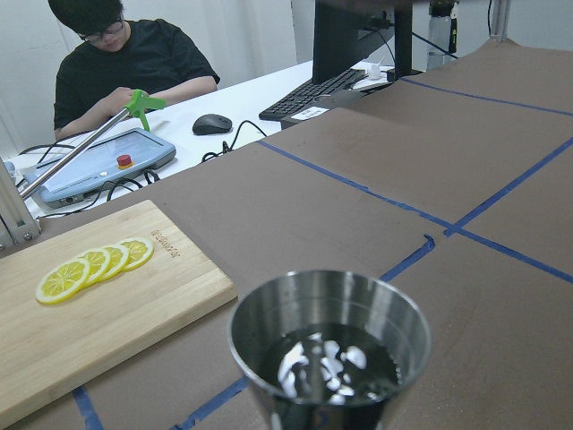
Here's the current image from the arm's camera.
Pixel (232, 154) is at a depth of 0.714 metres.
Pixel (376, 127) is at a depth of 0.740 metres.
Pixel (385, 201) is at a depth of 0.537 metres.
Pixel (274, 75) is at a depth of 1.493 metres.
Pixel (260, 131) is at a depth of 1.064 metres.
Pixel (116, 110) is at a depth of 1.349 metres.
